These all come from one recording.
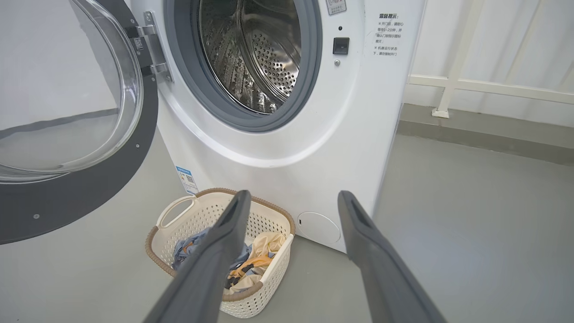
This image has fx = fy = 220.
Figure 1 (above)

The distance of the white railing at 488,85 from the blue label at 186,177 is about one hundred eighteen centimetres.
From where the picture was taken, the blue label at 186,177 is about sixty-six centimetres away.
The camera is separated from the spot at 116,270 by fifty-two centimetres.
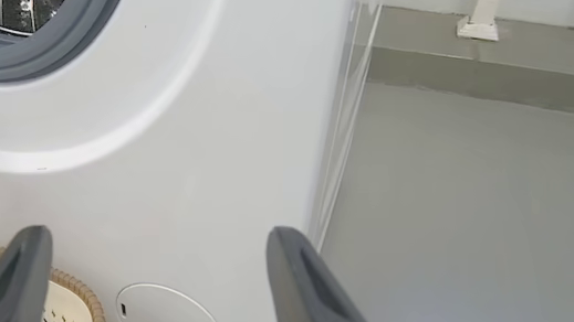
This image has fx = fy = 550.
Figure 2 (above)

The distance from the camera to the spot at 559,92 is one hundred six centimetres.
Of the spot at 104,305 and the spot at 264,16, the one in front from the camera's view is the spot at 264,16.
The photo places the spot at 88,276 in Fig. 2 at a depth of forty-six centimetres.
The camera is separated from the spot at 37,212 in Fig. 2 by forty-three centimetres.
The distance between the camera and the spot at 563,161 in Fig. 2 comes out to ninety-three centimetres.
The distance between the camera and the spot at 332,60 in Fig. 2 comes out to thirty-one centimetres.
